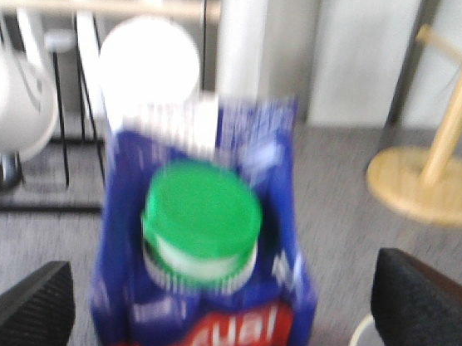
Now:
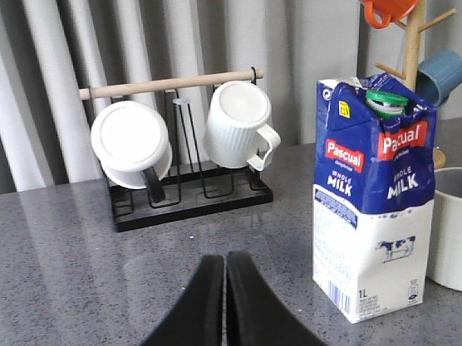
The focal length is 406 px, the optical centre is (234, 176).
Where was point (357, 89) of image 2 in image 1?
[156, 154]
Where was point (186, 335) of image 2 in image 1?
on the gripper
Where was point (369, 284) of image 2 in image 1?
out of view
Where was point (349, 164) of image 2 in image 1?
hidden
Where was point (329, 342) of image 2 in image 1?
out of view
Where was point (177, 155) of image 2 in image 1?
hidden
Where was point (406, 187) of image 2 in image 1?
out of view
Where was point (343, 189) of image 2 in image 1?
out of view
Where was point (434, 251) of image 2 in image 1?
out of view
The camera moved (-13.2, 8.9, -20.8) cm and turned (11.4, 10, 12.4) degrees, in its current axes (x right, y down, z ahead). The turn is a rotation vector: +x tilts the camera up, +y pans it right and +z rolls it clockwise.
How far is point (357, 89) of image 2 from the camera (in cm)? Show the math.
Match in image 1: (156, 154)
Lens distortion: small
Without the rotation = (156, 154) rotated by (-11.4, -10, -12.4) degrees = (84, 262)
Parallax in x = 84 − 357 = -273 px
Pixels from centre = 84 − 234 = -150 px
Depth = (focal length × move right − pixels from centre × move ahead) / parallax = (406 × (-13.2) − (-150) × (-20.8)) / (-273) = (-5359.2 − 3120) / (-273) = -8479.2 / (-273) = 31.1 cm
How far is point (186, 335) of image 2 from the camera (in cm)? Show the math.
Match in image 1: it moves with the camera, so can't triangulate
Depth ≈ 7.3 cm
